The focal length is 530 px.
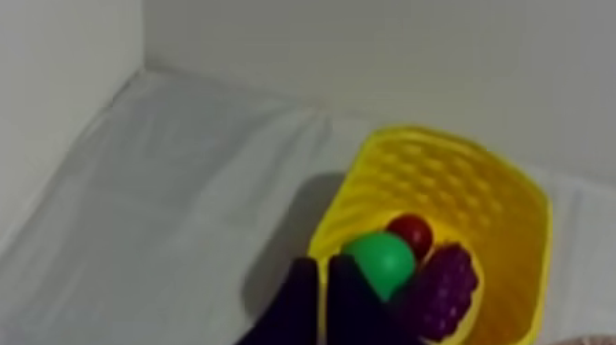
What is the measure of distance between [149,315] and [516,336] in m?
0.318

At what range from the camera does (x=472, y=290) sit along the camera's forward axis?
0.450m

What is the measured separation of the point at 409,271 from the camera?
1.501 ft

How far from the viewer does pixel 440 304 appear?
1.375ft

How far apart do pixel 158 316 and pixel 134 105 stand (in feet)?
1.036

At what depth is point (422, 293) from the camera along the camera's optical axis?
1.404 ft

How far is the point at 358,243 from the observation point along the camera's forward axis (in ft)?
1.547

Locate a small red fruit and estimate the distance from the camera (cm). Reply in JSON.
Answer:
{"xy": [410, 231], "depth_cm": 50.7}

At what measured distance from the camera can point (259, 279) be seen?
1.641 ft

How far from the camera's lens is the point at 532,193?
19.14 inches

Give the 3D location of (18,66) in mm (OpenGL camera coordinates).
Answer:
(-281, 100, -453)

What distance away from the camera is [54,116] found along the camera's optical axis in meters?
0.541

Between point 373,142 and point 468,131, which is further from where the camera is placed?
point 468,131

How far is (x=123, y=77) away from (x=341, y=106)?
0.298 metres

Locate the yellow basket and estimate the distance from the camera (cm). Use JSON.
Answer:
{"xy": [495, 197], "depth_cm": 52.0}

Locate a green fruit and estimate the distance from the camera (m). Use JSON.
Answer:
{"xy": [380, 261], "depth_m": 0.452}

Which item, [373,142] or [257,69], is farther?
[257,69]

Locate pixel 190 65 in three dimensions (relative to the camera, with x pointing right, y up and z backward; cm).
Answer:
(-16.4, 14.9, -72.2)

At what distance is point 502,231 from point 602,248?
0.550ft
